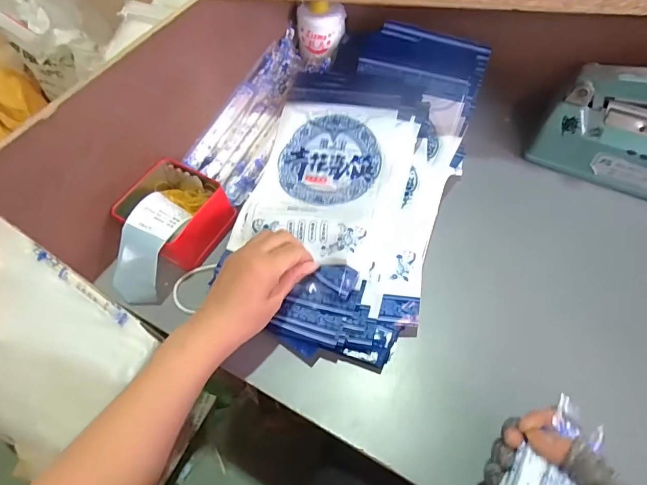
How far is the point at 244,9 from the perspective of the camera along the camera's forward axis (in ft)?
1.611

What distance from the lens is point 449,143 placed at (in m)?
0.514

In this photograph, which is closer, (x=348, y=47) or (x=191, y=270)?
(x=191, y=270)

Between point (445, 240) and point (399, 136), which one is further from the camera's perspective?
point (445, 240)

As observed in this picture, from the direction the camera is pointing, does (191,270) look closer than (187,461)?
Yes

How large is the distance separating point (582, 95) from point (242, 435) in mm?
899

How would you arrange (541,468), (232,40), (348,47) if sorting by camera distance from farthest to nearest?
(348,47) > (232,40) > (541,468)

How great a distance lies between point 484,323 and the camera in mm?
635

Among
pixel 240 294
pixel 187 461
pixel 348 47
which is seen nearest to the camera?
pixel 240 294

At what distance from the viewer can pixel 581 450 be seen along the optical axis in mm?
275

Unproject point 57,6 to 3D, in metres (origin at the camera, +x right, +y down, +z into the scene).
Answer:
(-0.694, -0.619, 1.120)

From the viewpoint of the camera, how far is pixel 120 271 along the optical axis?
46.3 centimetres

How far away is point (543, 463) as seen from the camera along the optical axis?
11.49 inches

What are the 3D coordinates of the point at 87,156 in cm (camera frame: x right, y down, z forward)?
(-23.6, -8.7, 42.8)

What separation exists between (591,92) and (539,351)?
36.8 cm

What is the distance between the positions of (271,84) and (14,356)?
1.820 feet

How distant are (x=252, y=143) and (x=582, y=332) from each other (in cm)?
52.2

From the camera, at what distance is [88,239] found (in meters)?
0.473

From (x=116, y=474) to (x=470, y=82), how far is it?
0.556 metres

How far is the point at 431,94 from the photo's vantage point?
53.6cm

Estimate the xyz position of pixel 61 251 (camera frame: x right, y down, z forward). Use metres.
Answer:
(-0.276, 0.009, 0.452)

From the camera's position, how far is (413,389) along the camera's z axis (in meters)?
0.678

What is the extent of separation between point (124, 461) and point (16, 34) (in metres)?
0.995
